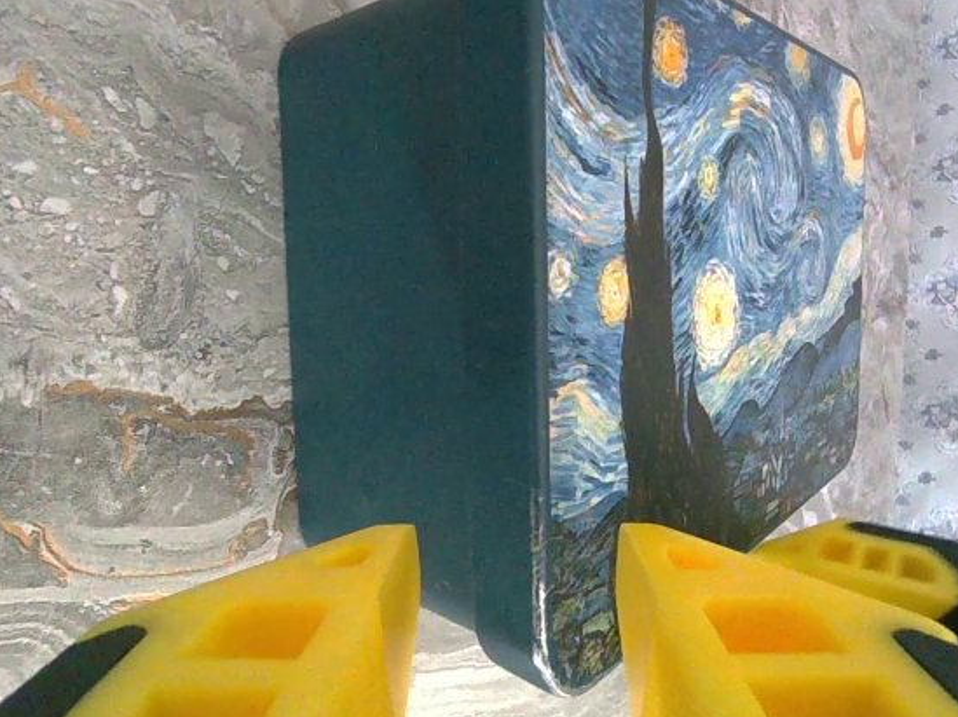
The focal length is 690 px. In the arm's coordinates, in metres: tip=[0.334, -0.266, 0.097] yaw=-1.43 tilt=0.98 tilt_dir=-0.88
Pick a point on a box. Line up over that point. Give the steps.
Box: pixel (574, 180)
Going straight down, the gripper lands at: (214, 466)
Gap right in the image ≈ 0.016 m
Gap up in the image ≈ 0.053 m
Image right, in the arm's axes = (cos(yaw), sin(yaw)) = (cos(-1.43), sin(-1.43)) = (0.140, -0.990)
Image up, in the arm's axes = (-sin(yaw), cos(yaw)) = (0.990, 0.140)
Move = gap right * image right + gap up * image up = 0.016 * (0.140, -0.990) + 0.053 * (0.990, 0.140) = (0.055, -0.008) m
Goal = tip + move = (0.334, -0.266) + (0.055, -0.008) = (0.389, -0.274) m
Length of the move = sqrt(0.055^2 + (-0.008)^2) = 0.056 m
Lined up before moving (within 0.02 m)? 0.056 >= 0.02, so no
